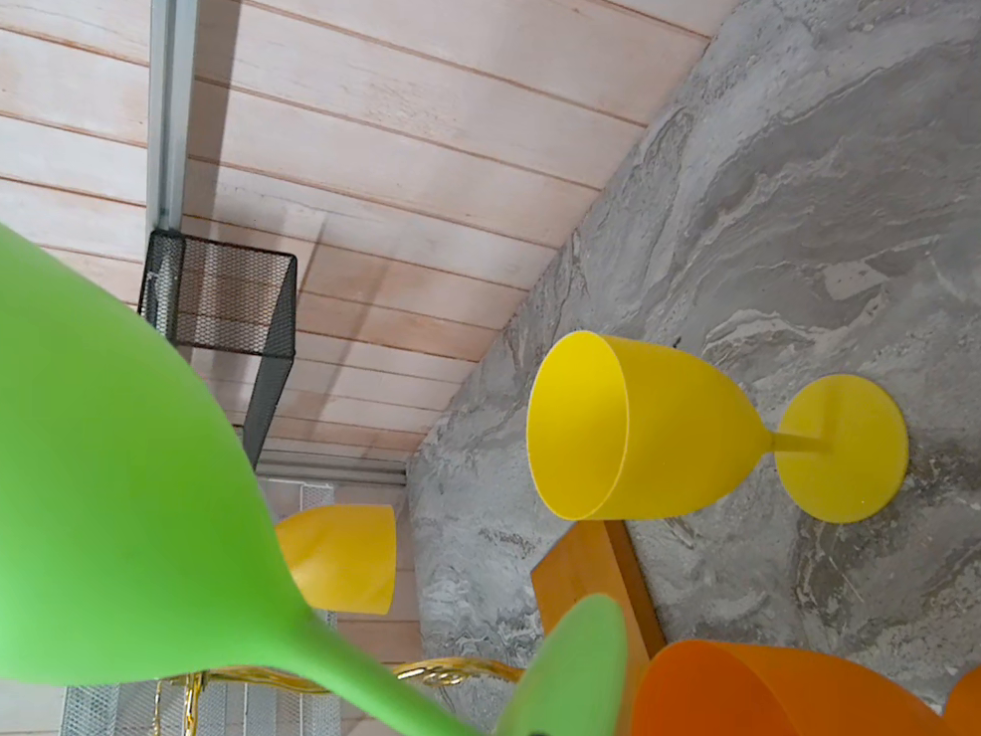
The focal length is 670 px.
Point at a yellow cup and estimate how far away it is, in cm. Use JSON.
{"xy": [648, 437], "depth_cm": 28.2}
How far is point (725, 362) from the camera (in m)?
0.45
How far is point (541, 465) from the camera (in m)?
0.35
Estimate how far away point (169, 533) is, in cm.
11.4
